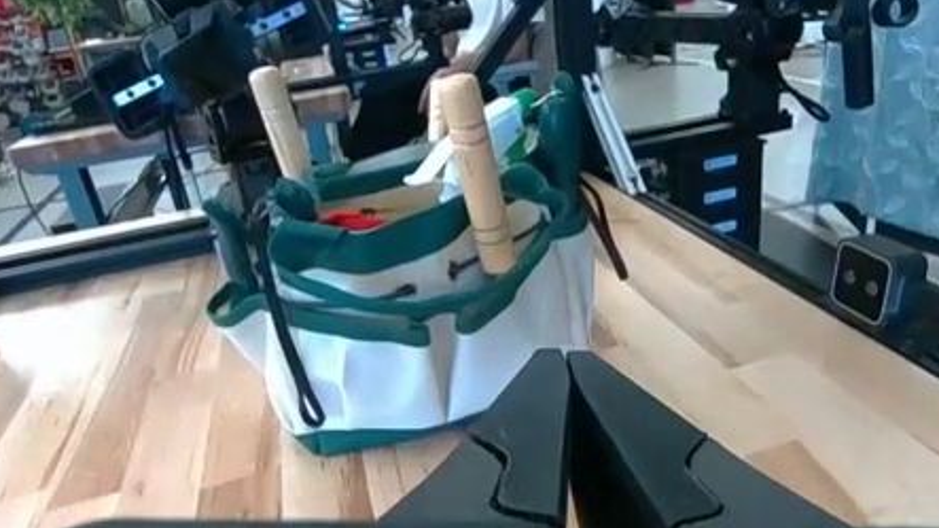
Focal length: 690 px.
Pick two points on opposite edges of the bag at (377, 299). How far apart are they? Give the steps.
Real size ≈ 20.2 cm
Endpoints: (234, 341), (590, 237)
Size in pixels = √((590 − 234)² + (341 − 237)²) = 371 px
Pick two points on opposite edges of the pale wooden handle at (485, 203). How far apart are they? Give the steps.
Real size ≈ 9.5 cm
Endpoints: (456, 78), (501, 272)
Size in pixels = √((501 − 456)² + (272 − 78)²) = 199 px
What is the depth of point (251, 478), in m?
0.38
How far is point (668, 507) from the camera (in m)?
0.06
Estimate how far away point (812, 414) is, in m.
0.37
